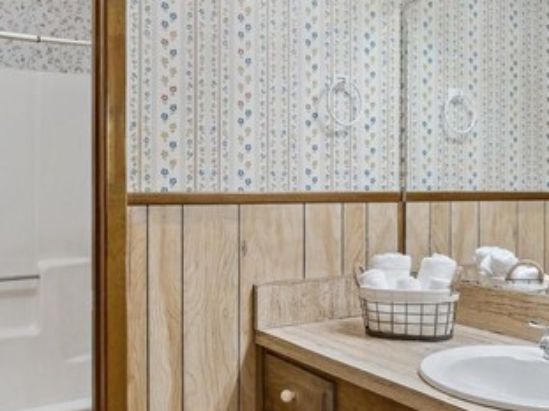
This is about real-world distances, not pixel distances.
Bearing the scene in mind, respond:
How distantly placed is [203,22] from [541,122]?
3.20 ft

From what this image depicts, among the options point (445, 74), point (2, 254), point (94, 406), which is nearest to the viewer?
point (94, 406)

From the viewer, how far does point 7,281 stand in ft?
10.3

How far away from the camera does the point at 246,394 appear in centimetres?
194

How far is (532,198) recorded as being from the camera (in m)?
1.83

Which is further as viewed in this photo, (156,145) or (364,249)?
(364,249)

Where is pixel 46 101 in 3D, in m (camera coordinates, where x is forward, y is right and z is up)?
(3.23, -1.12, 0.51)

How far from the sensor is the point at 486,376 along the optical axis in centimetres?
159

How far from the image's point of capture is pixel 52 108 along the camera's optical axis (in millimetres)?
3242

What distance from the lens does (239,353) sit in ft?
6.32

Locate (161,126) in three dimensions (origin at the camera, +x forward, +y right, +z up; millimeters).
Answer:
(1781, -307, 217)

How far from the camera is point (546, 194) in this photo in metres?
1.79

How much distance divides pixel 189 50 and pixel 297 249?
67 centimetres

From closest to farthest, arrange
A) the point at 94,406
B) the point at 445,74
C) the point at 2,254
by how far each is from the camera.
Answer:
the point at 94,406, the point at 445,74, the point at 2,254

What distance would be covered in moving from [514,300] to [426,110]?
0.67m

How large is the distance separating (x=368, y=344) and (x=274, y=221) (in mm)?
459

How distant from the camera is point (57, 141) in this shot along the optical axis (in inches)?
128

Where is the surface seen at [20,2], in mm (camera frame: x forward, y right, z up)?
(3358, -1305, 1044)

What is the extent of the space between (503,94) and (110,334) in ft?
4.22

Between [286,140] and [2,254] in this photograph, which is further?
[2,254]

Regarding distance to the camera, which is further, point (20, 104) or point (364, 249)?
point (20, 104)

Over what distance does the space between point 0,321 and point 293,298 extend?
180 cm

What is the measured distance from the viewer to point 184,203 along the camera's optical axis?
1816mm
